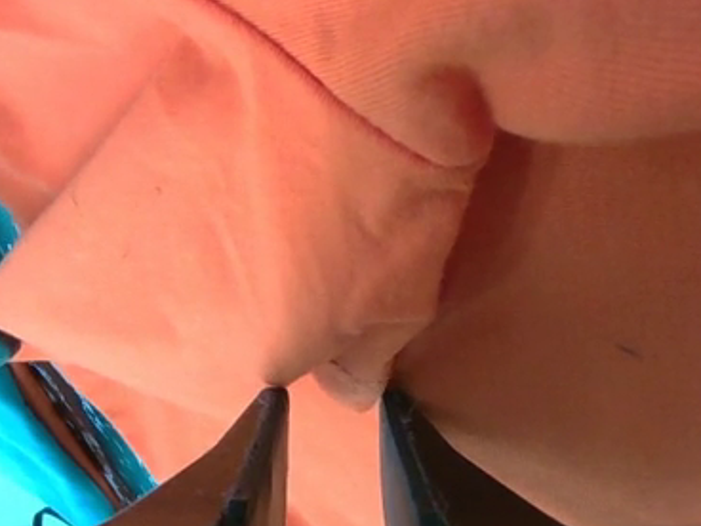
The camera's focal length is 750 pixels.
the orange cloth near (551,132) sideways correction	right by 0.9 in
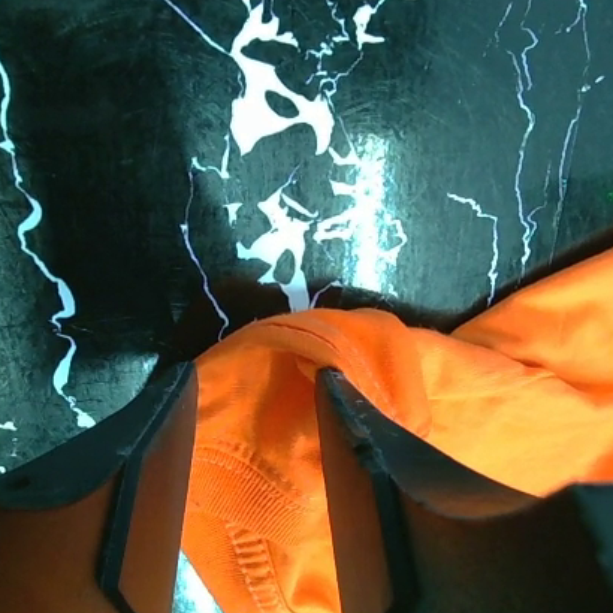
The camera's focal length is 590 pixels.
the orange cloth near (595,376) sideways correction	right by 4.8 in
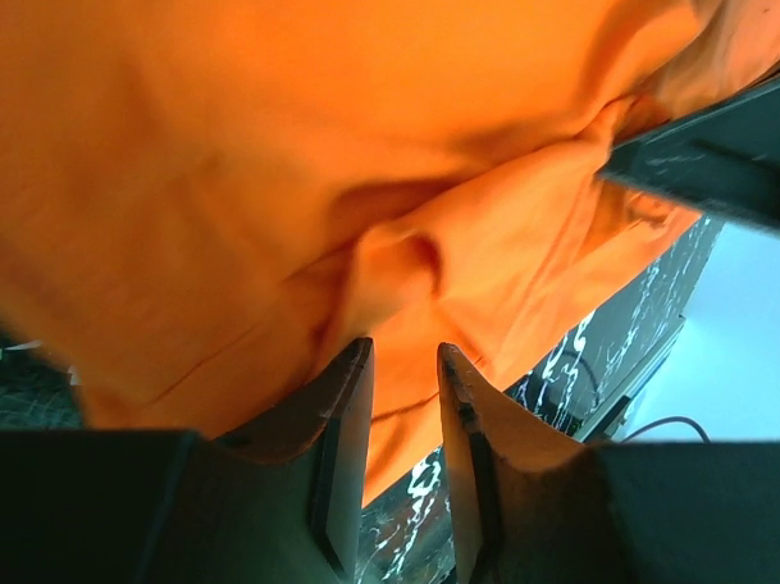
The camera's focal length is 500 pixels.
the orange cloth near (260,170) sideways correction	left by 1.1 in
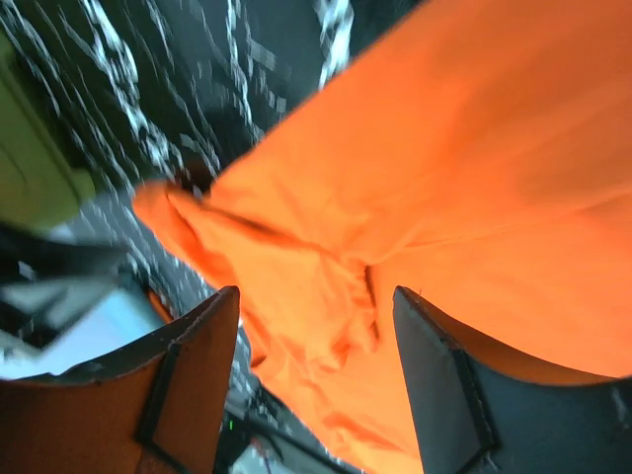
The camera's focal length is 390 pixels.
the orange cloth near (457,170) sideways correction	right by 2.3 in
